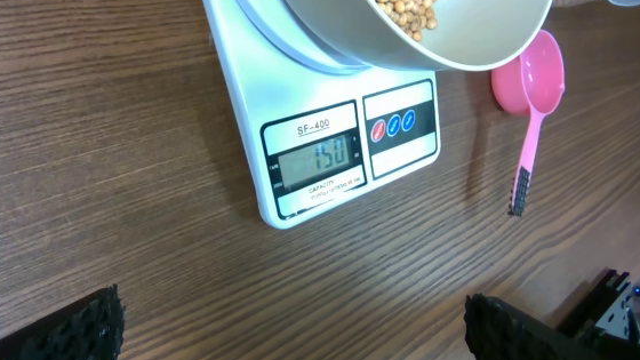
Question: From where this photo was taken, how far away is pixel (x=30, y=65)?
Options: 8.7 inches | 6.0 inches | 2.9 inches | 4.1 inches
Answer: 6.0 inches

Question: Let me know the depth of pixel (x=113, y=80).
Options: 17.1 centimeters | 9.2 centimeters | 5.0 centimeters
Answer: 17.1 centimeters

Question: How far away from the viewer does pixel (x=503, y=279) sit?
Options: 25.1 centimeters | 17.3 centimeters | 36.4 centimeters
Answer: 36.4 centimeters

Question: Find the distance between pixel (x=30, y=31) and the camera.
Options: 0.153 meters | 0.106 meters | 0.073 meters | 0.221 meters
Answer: 0.153 meters

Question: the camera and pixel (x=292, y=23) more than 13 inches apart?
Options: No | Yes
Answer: No

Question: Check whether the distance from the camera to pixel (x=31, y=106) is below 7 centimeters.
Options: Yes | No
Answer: No

